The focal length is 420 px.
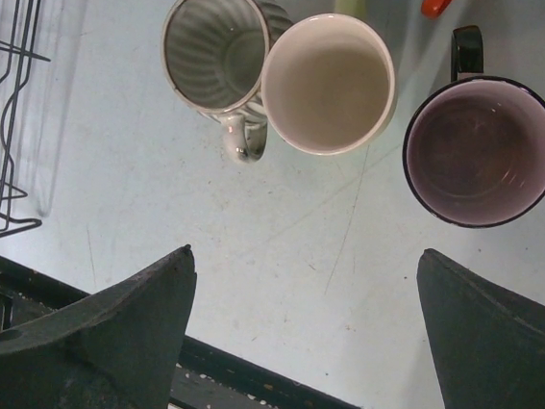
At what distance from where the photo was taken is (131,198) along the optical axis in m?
0.426

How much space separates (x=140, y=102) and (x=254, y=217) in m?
0.155

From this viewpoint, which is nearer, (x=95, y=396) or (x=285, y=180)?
(x=95, y=396)

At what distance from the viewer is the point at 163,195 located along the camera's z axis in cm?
41.2

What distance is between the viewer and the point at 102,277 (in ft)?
1.487

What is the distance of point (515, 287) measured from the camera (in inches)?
12.39

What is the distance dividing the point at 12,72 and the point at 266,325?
1.208 feet

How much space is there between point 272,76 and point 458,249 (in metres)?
0.203

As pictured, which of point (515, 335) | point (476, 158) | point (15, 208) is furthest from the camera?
point (15, 208)

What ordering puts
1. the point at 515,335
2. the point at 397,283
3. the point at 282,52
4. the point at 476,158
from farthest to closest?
the point at 397,283, the point at 476,158, the point at 282,52, the point at 515,335

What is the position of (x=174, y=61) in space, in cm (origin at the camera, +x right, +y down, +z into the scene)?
(-7.1, -10.5, 31.2)

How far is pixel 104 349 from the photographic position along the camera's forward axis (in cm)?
8.5

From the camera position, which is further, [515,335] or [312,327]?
[312,327]

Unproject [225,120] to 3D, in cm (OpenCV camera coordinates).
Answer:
(-3.3, -6.0, 30.4)

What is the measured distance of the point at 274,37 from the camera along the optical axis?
0.278m

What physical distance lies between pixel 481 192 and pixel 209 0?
24.6cm

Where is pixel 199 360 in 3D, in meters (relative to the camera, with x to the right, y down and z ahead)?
(-0.074, 0.161, 0.434)

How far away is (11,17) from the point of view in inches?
17.39

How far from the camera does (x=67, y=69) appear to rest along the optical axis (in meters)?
0.429

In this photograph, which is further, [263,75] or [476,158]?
[476,158]

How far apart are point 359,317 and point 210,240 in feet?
0.515

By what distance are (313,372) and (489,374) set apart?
32.4 centimetres

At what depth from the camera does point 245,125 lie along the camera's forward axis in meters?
0.308
